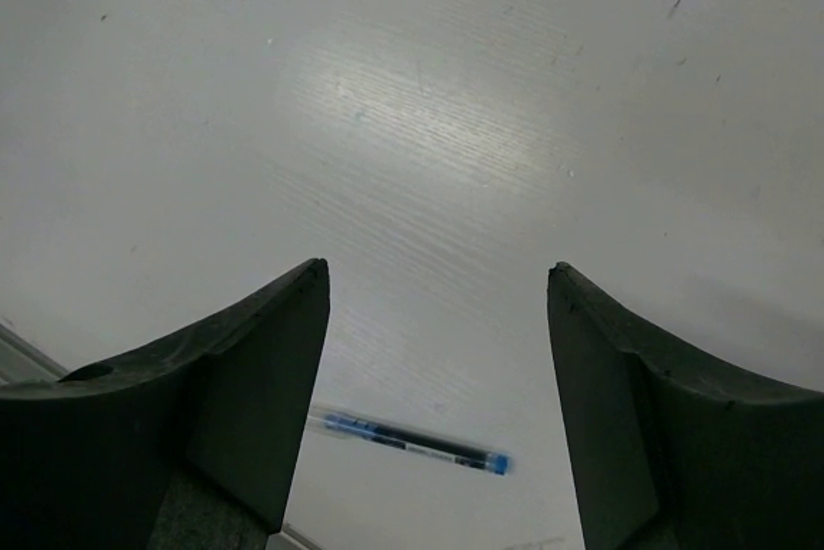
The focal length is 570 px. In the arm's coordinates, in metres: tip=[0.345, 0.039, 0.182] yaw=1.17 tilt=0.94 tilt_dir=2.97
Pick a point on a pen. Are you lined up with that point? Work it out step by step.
Pen: at (332, 421)
Where the gripper would land if it went straight down: (539, 248)
Offset right in the image ≈ -0.126 m
Offset up in the image ≈ -0.108 m
Image right, in the arm's axes = (cos(yaw), sin(yaw)) = (cos(1.17), sin(1.17)) = (0.390, 0.921)
Image up, in the arm's axes = (-sin(yaw), cos(yaw)) = (-0.921, 0.390)
Move = offset right × image right + offset up × image up = -0.126 × (0.390, 0.921) + (-0.108) × (-0.921, 0.390) = (0.050, -0.158) m
New position = tip + move = (0.345, 0.039) + (0.050, -0.158) = (0.395, -0.119) m
Distance to move = √(0.050² + (-0.158)²) = 0.166 m
Lined up (within 0.02 m)? 0.166 ≥ 0.02, so no
